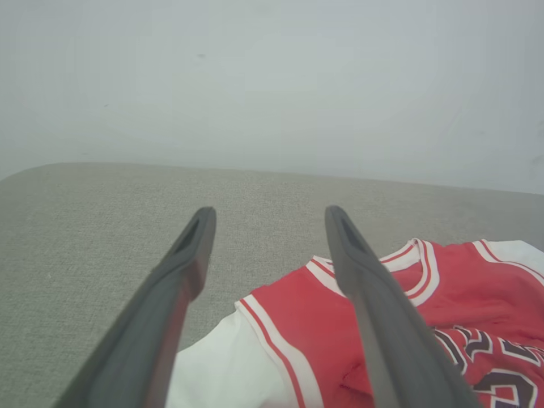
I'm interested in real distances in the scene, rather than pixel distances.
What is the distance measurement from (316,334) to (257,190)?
24.4 cm

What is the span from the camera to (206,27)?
19.82 inches

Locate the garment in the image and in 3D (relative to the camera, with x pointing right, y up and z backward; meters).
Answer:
(303, 317), at (0.025, -0.091, -0.227)

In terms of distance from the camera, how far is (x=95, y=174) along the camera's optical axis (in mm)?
428

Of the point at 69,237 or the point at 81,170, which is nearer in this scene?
the point at 69,237

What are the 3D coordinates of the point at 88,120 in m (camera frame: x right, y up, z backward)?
(-0.392, 0.179, -0.588)

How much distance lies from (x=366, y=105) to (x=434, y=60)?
0.160m

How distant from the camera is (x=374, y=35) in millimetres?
520

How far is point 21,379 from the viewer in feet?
0.621

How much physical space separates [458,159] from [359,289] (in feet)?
2.485

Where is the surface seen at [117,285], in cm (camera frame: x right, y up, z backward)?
(-14.1, -7.4, -25.5)

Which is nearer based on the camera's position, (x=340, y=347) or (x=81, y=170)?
(x=340, y=347)

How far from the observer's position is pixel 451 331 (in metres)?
0.204

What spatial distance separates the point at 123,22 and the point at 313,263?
0.546m

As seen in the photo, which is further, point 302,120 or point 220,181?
point 302,120

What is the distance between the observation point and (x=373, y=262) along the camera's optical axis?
7.7cm

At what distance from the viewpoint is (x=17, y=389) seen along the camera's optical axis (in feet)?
0.606

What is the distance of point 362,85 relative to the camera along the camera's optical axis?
569mm
